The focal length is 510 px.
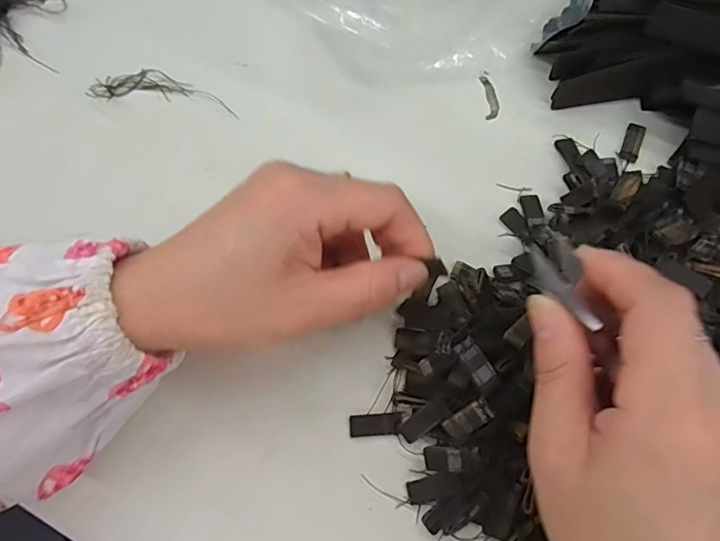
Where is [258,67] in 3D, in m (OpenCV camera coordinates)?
(-0.058, -0.116, 0.291)

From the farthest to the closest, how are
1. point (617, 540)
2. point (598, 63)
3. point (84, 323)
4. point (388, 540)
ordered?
point (598, 63) > point (388, 540) > point (84, 323) > point (617, 540)

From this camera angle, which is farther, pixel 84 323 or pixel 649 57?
pixel 649 57

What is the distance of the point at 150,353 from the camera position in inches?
7.44

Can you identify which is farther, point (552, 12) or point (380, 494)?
point (552, 12)

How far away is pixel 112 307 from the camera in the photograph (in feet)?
0.580

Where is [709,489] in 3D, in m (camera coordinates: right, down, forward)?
(0.097, 0.061, 0.137)

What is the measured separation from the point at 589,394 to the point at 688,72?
0.713ft

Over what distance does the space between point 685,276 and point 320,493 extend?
0.188 m

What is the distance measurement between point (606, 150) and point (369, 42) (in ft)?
0.500

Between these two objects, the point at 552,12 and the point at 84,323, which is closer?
the point at 84,323

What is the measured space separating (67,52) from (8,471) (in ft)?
0.780

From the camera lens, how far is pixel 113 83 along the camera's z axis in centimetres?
29.6

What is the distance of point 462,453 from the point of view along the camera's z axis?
0.692ft

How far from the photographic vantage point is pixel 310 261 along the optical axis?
19.1 cm

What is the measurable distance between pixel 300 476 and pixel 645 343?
6.11 inches

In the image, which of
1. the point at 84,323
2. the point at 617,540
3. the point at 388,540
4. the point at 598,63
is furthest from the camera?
the point at 598,63

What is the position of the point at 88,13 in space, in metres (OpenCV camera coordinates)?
(-0.163, -0.155, 0.313)

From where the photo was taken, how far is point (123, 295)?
7.10 inches

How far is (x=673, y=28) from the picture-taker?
0.835 ft

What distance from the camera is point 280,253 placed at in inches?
7.13

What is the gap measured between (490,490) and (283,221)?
0.451ft

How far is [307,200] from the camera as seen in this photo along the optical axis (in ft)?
0.595
